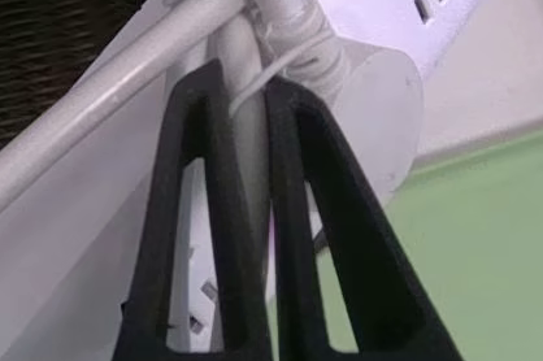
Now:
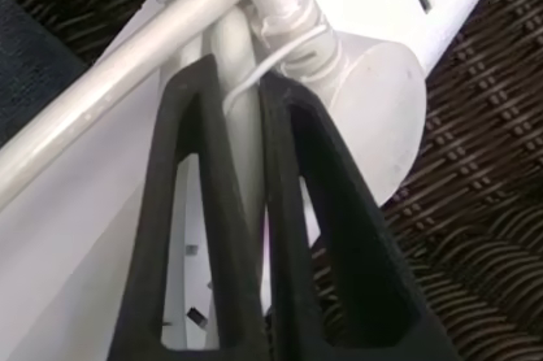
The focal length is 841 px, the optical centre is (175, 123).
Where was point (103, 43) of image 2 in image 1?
out of view
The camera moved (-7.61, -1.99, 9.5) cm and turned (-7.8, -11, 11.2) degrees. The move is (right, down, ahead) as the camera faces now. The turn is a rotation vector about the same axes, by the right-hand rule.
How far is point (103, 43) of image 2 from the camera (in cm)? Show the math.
In image 1: out of view, so can't triangulate
Depth by eye ≈ 28.5 cm
